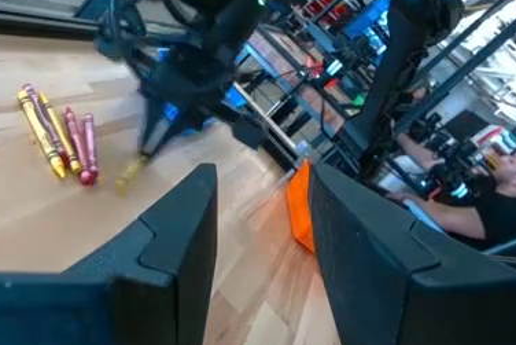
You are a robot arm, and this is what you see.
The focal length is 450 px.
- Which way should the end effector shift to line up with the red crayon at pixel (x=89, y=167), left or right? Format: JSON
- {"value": "left"}
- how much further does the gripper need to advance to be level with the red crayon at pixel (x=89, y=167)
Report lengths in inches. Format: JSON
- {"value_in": 9.5}
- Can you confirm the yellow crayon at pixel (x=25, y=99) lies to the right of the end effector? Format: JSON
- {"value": false}
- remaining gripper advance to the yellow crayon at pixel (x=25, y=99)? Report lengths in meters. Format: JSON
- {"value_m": 0.262}
